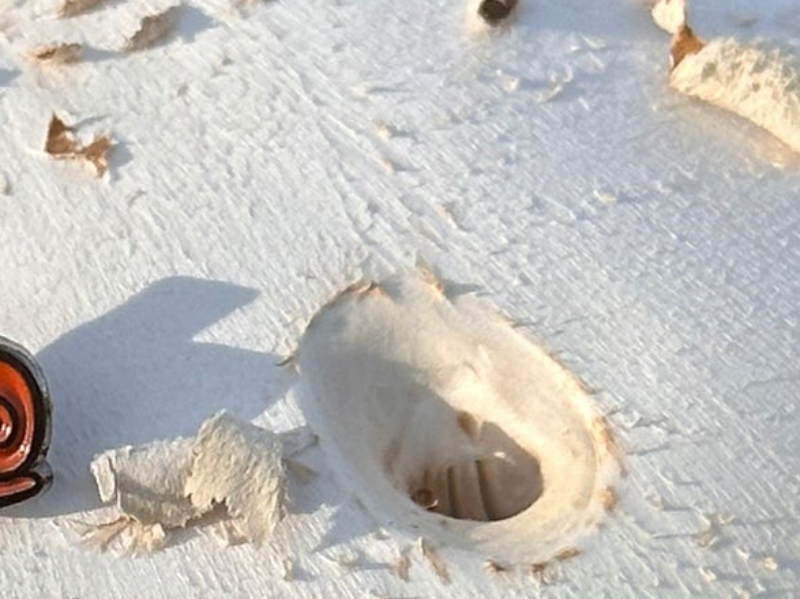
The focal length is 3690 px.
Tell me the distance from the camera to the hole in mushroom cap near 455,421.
20.8 cm
